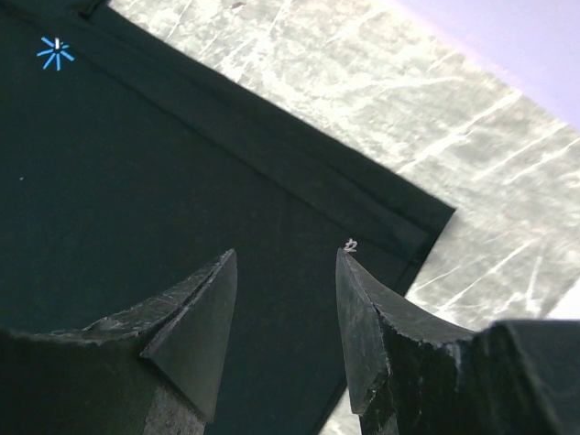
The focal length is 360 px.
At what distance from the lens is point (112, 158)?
37.7cm

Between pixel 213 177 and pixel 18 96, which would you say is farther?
pixel 18 96

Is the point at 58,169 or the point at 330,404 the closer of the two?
the point at 330,404

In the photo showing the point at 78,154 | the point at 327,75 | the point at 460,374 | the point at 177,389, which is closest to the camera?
the point at 460,374

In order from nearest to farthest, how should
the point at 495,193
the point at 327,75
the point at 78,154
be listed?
the point at 495,193
the point at 327,75
the point at 78,154

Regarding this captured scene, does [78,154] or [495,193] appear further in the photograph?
[78,154]

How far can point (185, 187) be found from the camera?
1.173ft

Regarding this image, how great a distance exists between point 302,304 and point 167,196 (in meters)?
0.170

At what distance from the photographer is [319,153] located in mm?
335

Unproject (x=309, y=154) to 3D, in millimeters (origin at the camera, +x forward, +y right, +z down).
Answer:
(336, 18, -59)

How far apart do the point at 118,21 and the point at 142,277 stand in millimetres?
285

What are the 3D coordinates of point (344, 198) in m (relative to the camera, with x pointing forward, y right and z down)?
(0.319, 0.048, -0.017)

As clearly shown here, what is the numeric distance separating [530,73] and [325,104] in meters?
0.184

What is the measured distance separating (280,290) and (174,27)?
301 millimetres

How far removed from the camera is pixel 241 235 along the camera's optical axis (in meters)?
0.340

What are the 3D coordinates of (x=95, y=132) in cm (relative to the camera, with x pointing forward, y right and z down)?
(38.5, -20.7, -9.1)

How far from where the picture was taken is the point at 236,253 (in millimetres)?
338

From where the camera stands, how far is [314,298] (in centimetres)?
32.0

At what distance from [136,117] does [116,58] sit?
7.4cm

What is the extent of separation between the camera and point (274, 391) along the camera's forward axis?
315mm

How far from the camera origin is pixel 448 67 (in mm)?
327

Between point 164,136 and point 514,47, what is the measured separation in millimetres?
344

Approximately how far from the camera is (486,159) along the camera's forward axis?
31.0cm
